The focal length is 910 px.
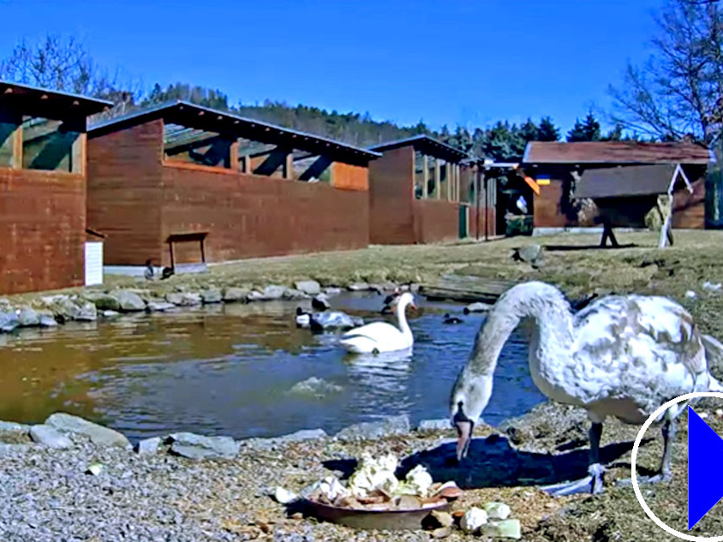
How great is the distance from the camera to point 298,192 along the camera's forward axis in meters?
30.2

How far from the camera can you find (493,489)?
503 cm

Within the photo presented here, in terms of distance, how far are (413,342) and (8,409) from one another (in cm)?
585

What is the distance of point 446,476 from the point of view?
5384mm

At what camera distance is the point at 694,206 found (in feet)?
119

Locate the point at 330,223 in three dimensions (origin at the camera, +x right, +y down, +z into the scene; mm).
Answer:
(-1115, -1713, 32614)

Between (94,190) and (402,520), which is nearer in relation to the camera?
(402,520)

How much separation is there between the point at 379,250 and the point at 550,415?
2522cm

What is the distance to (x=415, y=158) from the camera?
38564 millimetres

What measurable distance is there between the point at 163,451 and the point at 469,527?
2.73m

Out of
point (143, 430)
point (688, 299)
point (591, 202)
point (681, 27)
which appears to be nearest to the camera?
point (143, 430)

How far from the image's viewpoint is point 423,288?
19888 mm

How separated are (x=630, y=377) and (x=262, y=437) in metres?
3.82

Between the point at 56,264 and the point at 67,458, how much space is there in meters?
14.3

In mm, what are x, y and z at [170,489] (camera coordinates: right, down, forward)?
(-1081, 1239, 5197)

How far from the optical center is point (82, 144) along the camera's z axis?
2011 centimetres

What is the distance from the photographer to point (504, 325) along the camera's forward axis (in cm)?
465

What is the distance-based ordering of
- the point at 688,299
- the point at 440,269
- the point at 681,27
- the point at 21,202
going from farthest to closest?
the point at 681,27 > the point at 440,269 > the point at 21,202 > the point at 688,299

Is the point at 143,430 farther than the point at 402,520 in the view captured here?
Yes

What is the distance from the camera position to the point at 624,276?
17.5 m

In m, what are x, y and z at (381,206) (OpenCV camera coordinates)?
(0.85, -2.70, 38.40)

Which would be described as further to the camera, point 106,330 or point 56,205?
point 56,205

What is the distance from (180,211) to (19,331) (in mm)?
9438
